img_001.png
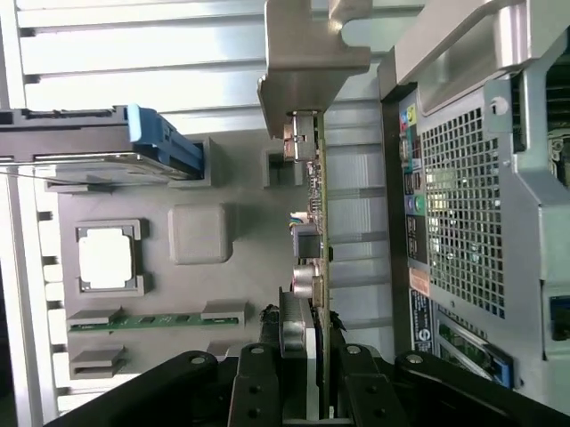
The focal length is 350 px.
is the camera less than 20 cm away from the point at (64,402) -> no
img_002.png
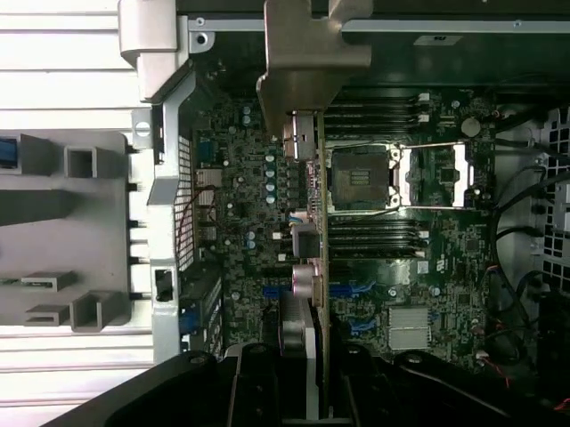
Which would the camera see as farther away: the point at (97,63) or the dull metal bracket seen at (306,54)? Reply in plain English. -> the point at (97,63)
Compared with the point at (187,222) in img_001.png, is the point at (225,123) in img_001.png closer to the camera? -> no
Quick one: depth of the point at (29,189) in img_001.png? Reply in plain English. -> It's 30.5 cm away.
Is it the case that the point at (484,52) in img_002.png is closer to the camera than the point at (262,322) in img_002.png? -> yes
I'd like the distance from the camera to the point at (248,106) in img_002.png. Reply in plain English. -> About 34.9 cm from the camera.
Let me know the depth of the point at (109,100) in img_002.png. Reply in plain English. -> 36.3 cm or so.
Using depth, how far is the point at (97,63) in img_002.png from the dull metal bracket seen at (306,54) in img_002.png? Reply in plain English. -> ~35.9 cm
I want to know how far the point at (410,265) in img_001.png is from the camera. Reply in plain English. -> That's 29.2 cm.
